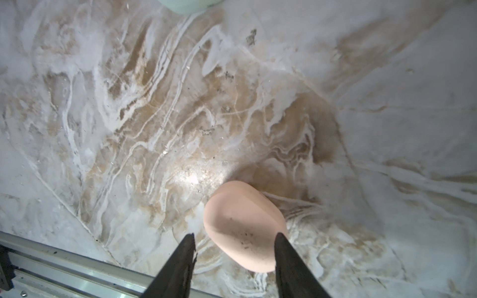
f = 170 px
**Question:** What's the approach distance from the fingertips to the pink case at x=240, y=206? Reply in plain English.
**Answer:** Projected onto the approach axis, the distance from the fingertips to the pink case at x=240, y=206 comes to 1.4 centimetres.

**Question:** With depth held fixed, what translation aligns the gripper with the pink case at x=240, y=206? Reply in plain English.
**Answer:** In the wrist camera view, aligning the jaws with the pink case at x=240, y=206 takes a move of 0.4 centimetres right and 1.2 centimetres up.

